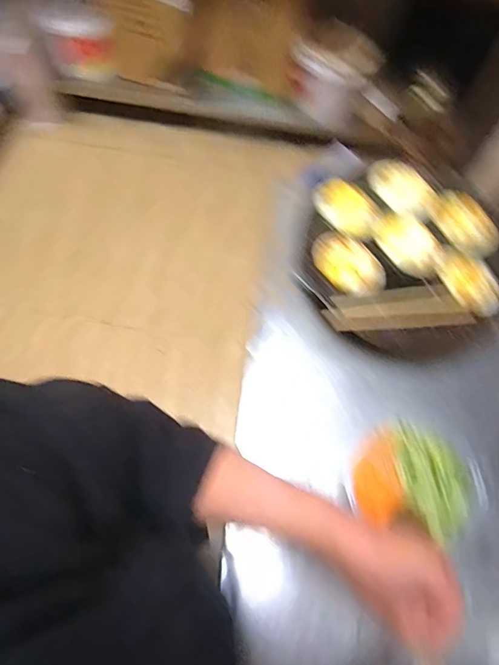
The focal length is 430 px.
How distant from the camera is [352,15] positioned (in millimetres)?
1574

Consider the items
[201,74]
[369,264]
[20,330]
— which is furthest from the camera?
[201,74]

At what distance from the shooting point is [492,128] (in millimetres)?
1528

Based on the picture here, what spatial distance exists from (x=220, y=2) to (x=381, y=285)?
144.5 centimetres

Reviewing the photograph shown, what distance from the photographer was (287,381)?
68.8 centimetres

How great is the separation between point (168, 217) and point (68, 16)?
29.87 inches

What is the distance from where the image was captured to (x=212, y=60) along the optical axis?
164.9cm

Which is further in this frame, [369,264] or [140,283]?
[140,283]

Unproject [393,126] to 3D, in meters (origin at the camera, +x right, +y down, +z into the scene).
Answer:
(0.572, -0.820, 1.715)

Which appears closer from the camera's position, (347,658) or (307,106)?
(347,658)

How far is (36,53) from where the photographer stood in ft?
5.131

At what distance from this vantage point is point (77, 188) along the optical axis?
164.7cm

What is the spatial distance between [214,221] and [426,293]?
1241mm

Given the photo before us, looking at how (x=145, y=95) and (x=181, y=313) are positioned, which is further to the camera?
(x=145, y=95)

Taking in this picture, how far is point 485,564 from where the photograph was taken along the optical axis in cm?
59.1

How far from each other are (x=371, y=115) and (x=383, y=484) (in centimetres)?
162.2

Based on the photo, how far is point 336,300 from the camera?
1.922ft

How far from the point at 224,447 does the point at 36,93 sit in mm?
1825

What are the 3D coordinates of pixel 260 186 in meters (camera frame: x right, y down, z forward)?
(0.042, -0.579, 1.712)

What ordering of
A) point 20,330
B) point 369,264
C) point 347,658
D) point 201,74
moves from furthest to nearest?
point 201,74
point 20,330
point 369,264
point 347,658

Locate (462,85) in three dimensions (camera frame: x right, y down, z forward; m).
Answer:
(0.767, -0.891, 1.553)

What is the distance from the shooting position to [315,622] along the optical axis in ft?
1.666

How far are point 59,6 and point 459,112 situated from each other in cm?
147.7
